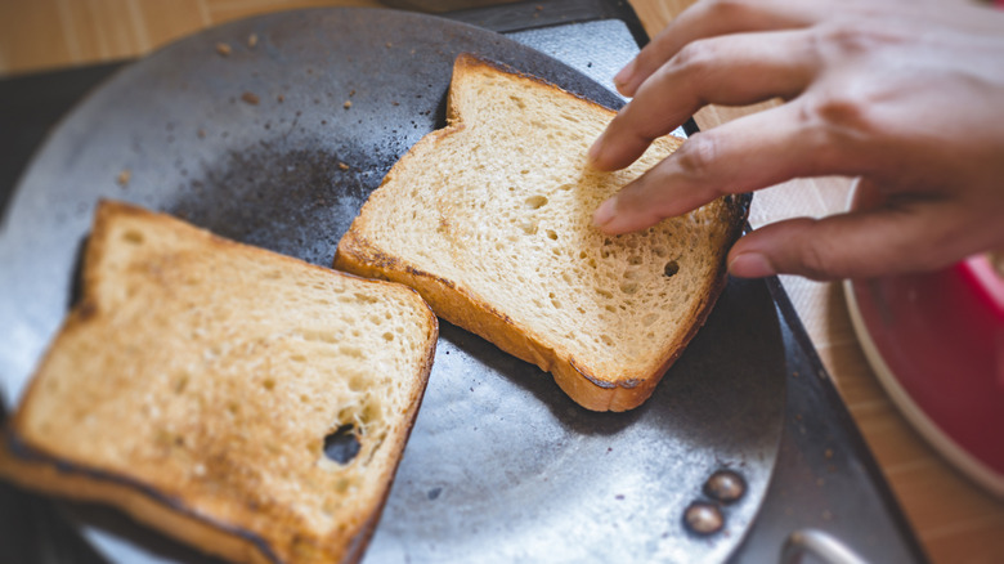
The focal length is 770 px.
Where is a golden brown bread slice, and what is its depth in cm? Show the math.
Pixel: (543, 241)
Edges: (408, 152), (690, 338)
Span in pixels = √((690 - 408)² + (338 - 152)²) = 338 px
Physical span ≈ 10.5 cm
Depth = focal length · physical span / span in pixels = 770 · 10.5 / 338 = 23.9 cm
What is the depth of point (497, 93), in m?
0.26
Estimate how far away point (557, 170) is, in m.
0.25
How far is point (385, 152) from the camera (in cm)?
25.0
